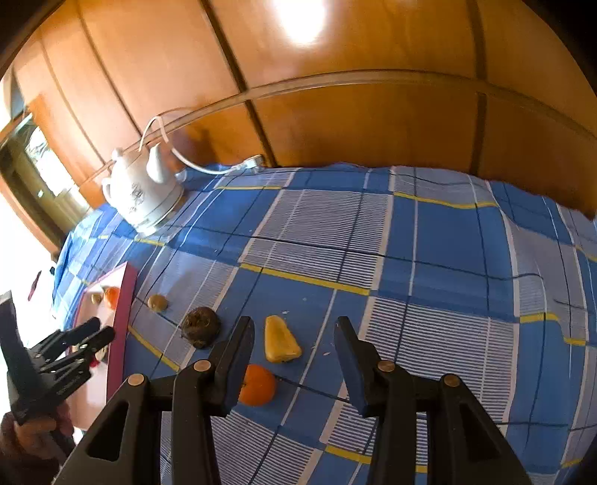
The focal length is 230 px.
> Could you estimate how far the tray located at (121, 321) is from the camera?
~0.274 metres
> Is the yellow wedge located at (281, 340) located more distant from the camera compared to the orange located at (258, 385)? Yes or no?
yes
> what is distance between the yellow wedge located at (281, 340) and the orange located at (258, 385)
~0.046 metres
